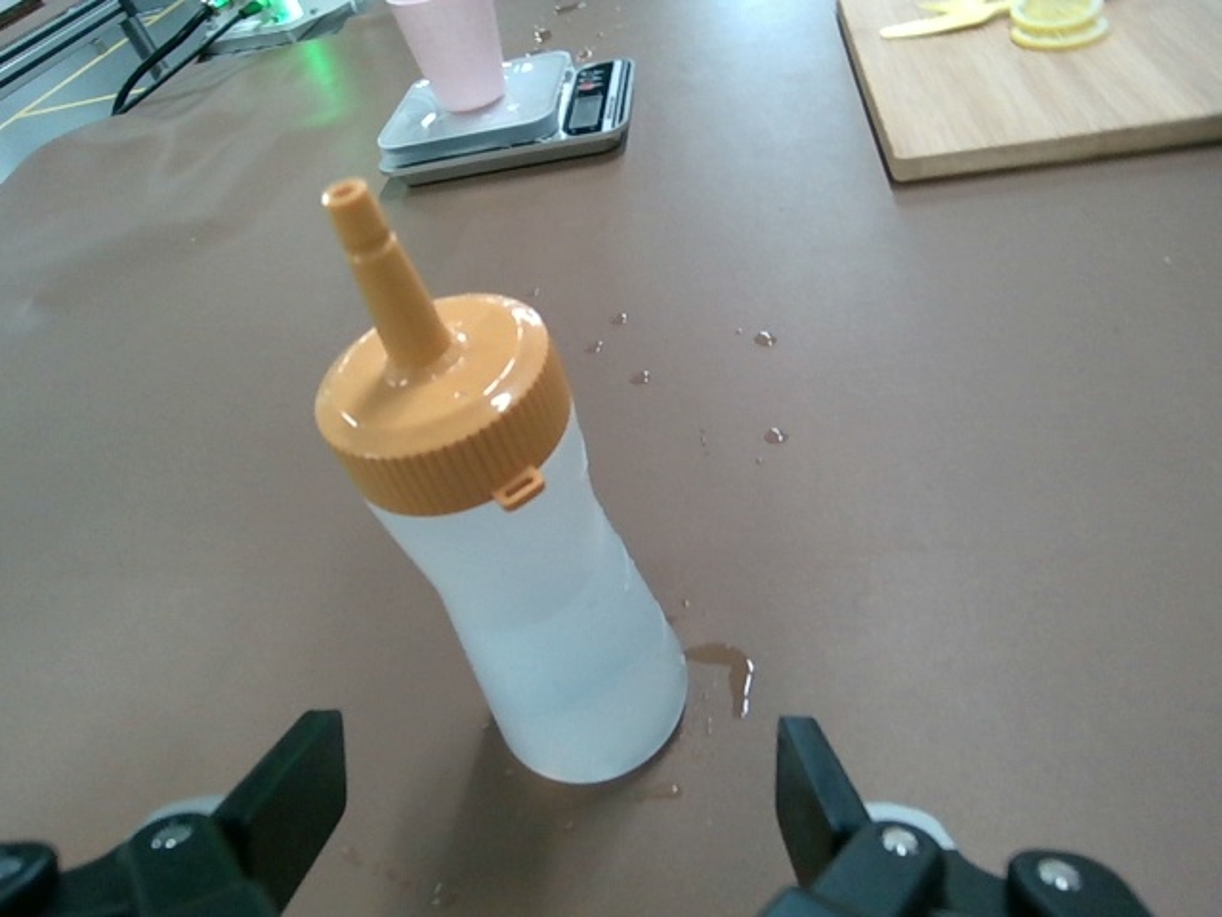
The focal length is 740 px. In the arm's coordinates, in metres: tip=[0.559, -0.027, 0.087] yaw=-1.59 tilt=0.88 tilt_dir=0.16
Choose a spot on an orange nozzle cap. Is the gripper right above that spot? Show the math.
Orange nozzle cap: at (443, 402)
Spot straight below the gripper: (644, 848)
Gap right in the image ≈ -0.009 m
Gap up in the image ≈ 0.040 m
Image right, in the arm's axes = (cos(yaw), sin(yaw)) = (cos(-1.59), sin(-1.59)) = (-0.019, -1.000)
Image up, in the arm's axes = (-sin(yaw), cos(yaw)) = (1.000, -0.019)
Move = gap right × image right + gap up × image up = -0.009 × (-0.019, -1.000) + 0.040 × (1.000, -0.019) = (0.040, 0.008) m
Goal = tip + move = (0.559, -0.027) + (0.040, 0.008) = (0.599, -0.019) m
Distance to move = √(0.040² + 0.008²) = 0.041 m
Lined up (within 0.02 m)? 0.041 ≥ 0.02, so no
